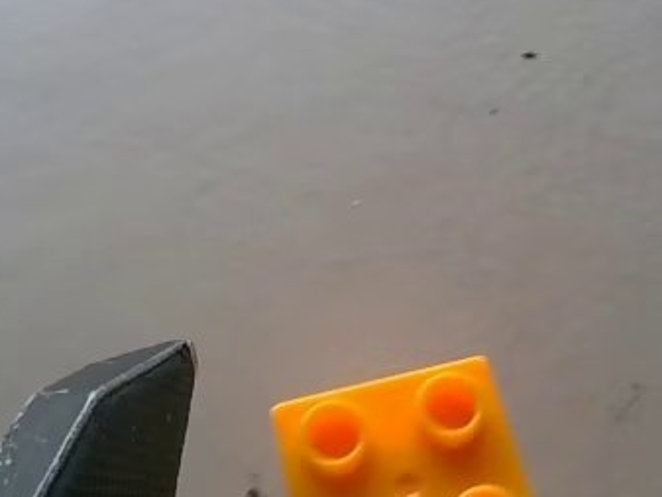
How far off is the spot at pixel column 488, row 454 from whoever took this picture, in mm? 100 mm.
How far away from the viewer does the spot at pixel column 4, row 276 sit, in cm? 14.8 cm.
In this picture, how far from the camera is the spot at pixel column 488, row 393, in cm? 10.4 cm.
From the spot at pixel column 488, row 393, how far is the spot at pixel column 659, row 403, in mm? 40 mm.
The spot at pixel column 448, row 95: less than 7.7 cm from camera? No.
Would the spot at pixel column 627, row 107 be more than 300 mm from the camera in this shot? No.
